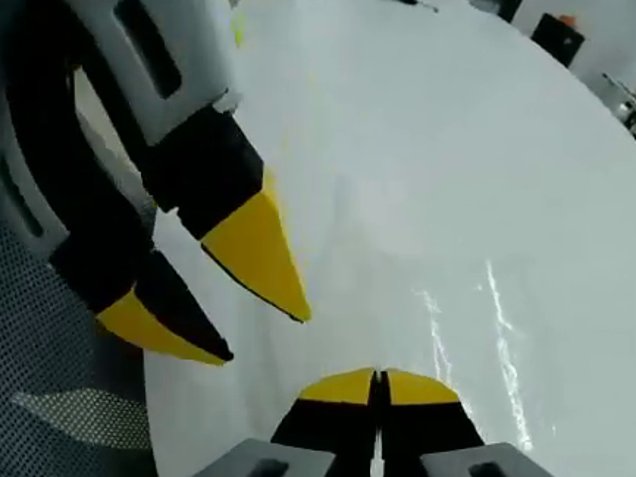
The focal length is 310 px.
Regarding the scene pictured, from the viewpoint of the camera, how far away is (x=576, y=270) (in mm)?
231

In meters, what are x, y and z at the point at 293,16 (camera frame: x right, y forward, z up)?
(-0.064, 0.449, 0.391)

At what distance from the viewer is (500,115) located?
35.7 cm

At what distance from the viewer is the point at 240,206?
0.077 metres

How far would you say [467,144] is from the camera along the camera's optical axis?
31.1 cm

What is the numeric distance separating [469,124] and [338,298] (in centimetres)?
28.1

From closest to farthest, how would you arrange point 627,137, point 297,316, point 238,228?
point 238,228 < point 297,316 < point 627,137

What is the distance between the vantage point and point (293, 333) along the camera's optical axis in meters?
0.198

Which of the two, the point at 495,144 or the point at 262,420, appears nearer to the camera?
the point at 262,420

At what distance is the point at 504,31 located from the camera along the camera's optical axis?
63.1 cm

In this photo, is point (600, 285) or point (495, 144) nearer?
point (600, 285)

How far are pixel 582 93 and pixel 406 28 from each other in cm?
50.3

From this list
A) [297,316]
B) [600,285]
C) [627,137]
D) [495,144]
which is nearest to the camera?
[297,316]

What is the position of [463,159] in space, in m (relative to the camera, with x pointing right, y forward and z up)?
(0.154, 0.297, 0.085)

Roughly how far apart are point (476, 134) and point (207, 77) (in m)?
0.355

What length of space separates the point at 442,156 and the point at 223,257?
27.7cm

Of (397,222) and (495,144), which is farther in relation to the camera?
(495,144)

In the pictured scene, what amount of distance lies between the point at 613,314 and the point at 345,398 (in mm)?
318

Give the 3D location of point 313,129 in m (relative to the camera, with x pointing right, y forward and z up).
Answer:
(-0.007, 0.295, 0.107)

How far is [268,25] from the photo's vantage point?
41.8 cm

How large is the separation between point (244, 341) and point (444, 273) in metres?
0.157

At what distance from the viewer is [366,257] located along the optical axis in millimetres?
230

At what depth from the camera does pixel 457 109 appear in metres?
0.347
